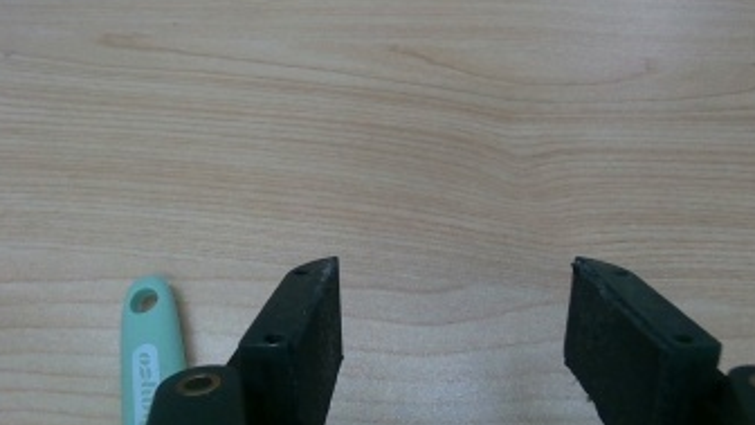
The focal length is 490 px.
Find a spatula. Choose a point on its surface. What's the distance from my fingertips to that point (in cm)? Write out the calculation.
Where the fingertips would meet: pixel (453, 291), depth ≈ 11.2 cm
Spatula: pixel (147, 354), depth ≈ 13.2 cm
Ahead = object depth − fingertip depth = 13.2 − 11.2 = 2.0 cm
Right of the fingertips ≈ -8.1 cm
Down from the fingertips ≈ 1.8 cm
Distance = √(ahead² + right² + down²) = √(2.0² + (-8.1)² + 1.8²) = 8.5 cm
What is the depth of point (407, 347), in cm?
13.8
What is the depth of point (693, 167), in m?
0.16
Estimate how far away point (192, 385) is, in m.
0.07
